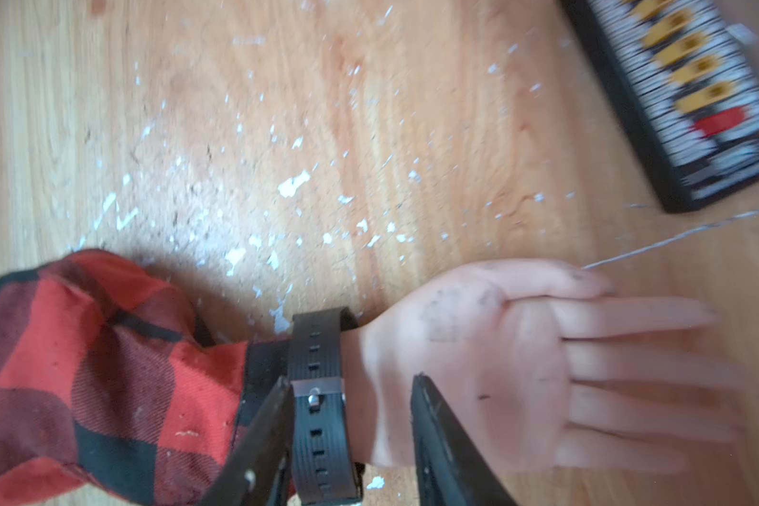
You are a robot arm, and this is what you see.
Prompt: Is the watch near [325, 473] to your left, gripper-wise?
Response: Yes.

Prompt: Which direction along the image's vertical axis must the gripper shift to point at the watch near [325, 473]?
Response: down

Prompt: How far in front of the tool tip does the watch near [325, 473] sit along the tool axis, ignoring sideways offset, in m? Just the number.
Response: 0.009

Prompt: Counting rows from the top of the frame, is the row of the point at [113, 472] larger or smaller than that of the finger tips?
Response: Larger.

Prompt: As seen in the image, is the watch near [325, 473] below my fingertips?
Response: Yes.

